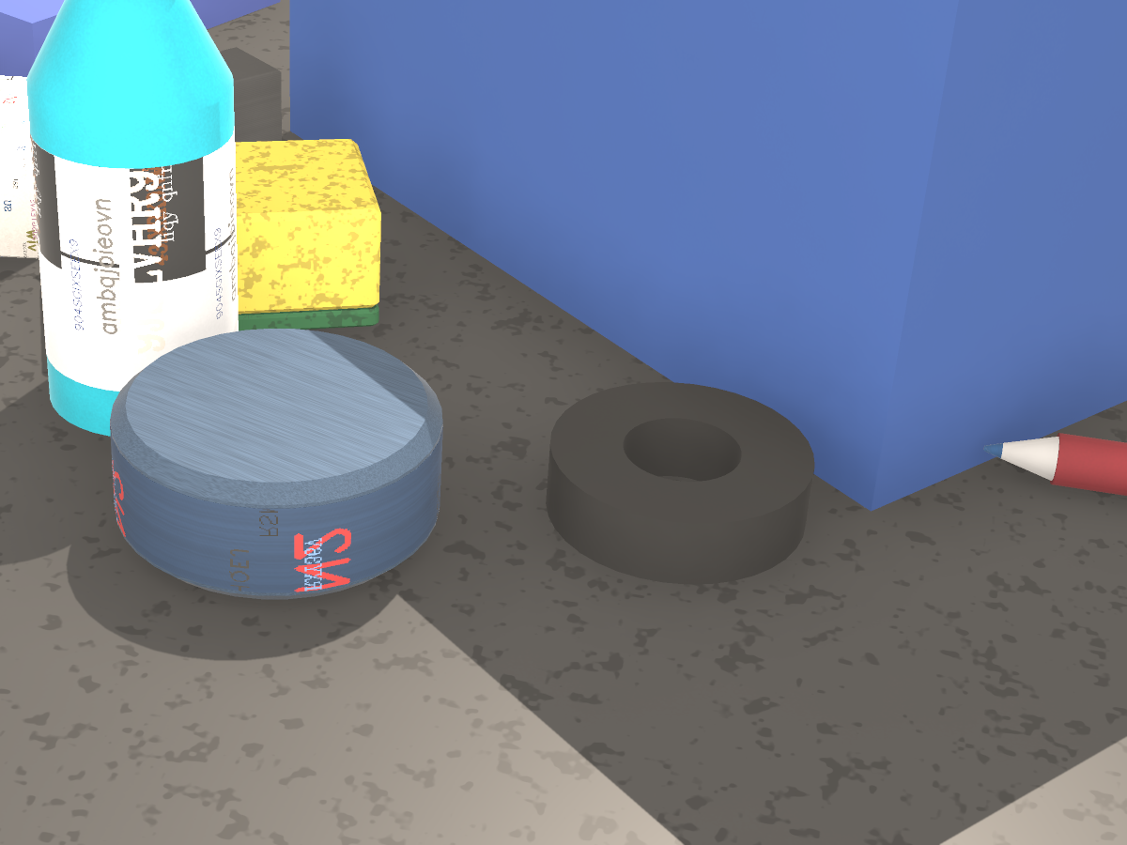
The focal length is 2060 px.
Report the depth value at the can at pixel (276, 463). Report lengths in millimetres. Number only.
504
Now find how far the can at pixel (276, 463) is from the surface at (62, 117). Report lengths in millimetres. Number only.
109
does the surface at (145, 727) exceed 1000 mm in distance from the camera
no
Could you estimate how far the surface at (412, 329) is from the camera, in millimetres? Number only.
639
